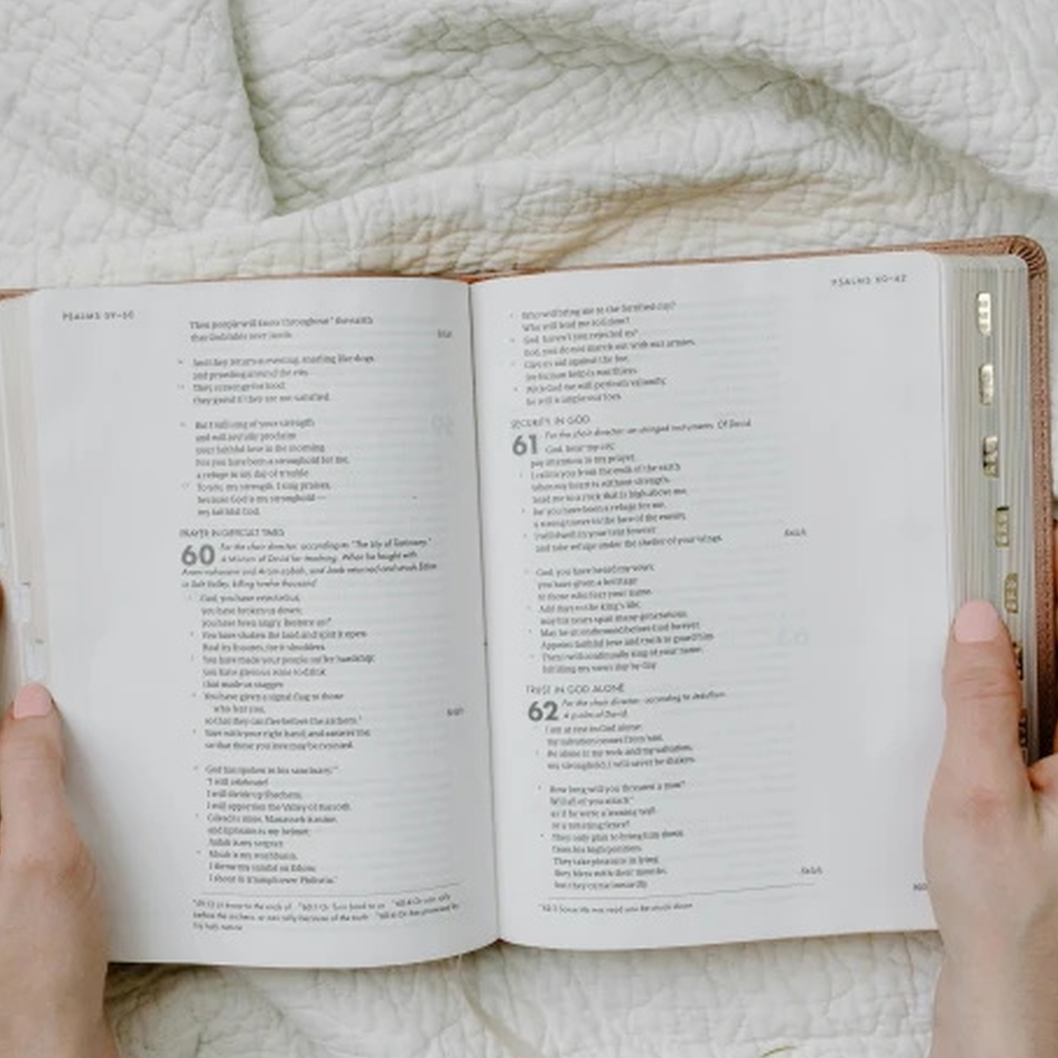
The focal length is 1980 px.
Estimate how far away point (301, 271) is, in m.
0.631
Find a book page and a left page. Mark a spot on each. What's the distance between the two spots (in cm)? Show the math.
Book page: at (711, 597), depth ≈ 62.1 cm
Left page: at (271, 614), depth ≈ 61.6 cm
Gap across the image ≈ 13.8 cm
Depth gap = 62.1 - 61.6 = 0.5 cm
Straight-line distance = √(gap across the image² + depth gap²) = √(13.8² + 0.5²) = 13.8 cm
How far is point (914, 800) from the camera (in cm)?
62.4
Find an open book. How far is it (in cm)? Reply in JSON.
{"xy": [506, 593], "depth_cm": 62.6}
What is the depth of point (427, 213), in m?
0.631
